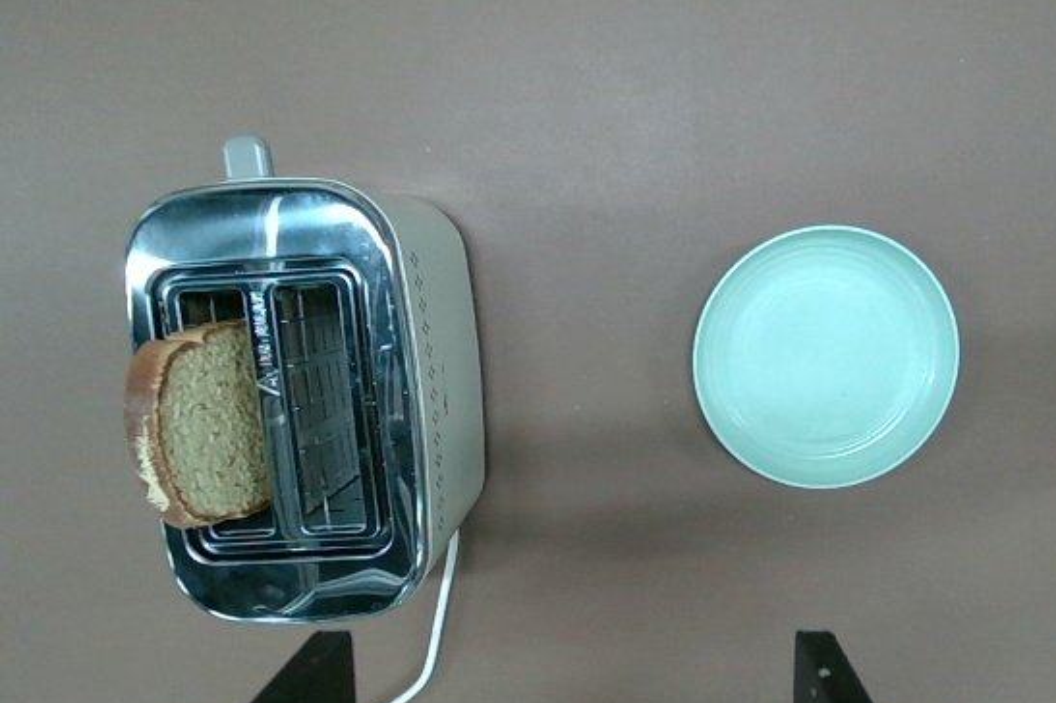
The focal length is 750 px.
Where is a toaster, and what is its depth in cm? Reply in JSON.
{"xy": [344, 279], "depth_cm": 39.7}
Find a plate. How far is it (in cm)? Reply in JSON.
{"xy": [825, 337], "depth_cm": 57.5}
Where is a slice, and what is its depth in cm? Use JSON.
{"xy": [190, 389], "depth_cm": 38.1}
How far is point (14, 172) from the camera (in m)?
0.572
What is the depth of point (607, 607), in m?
0.615
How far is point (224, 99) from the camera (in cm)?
56.1
